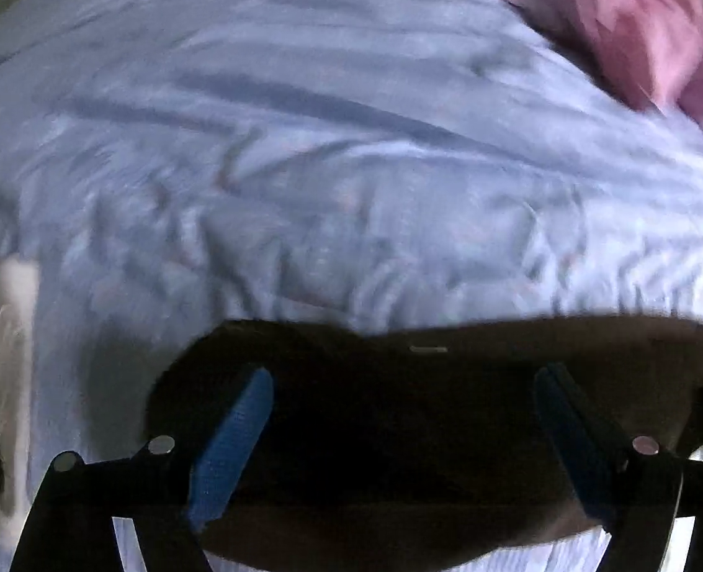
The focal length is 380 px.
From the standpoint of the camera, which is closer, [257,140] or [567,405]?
[567,405]

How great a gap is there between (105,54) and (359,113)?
290 millimetres

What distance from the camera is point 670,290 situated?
0.312 meters

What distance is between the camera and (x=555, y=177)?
0.318 metres

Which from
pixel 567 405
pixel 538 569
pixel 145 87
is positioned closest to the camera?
pixel 567 405

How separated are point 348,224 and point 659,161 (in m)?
0.387

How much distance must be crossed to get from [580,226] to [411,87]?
0.656ft

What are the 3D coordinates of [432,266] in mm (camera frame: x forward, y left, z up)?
(282, -60, 14)

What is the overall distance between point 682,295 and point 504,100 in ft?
0.985

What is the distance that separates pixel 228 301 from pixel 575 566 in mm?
354

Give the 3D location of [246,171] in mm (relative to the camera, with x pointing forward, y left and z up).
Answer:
(290, 86, 90)

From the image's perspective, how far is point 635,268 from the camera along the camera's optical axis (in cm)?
31.3

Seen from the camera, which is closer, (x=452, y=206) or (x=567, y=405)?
(x=567, y=405)

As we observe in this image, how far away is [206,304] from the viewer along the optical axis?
254 millimetres

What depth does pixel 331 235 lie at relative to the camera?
280 millimetres

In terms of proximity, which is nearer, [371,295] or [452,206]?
[371,295]

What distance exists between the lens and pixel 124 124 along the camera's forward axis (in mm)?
285

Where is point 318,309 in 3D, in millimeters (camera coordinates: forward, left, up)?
(261, 23, -16)

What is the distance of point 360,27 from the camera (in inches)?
12.29

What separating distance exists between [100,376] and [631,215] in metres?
0.508

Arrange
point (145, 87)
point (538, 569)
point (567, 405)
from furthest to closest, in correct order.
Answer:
point (145, 87), point (538, 569), point (567, 405)

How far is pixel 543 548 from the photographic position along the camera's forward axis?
222mm

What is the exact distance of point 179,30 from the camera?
29.5 centimetres
